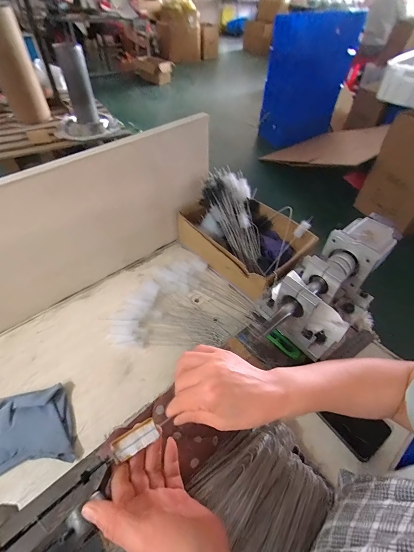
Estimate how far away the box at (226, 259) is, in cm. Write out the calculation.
Edge pixels: (193, 202), (283, 273)
Real size: about 26.2 cm
Apparent size = sqrt((283 - 193)^2 + (273 - 202)^2) = 115 px
Focal length: about 280 px
Depth = focal length * real size / apparent size = 280 * 26.2 / 115 = 63.8 cm
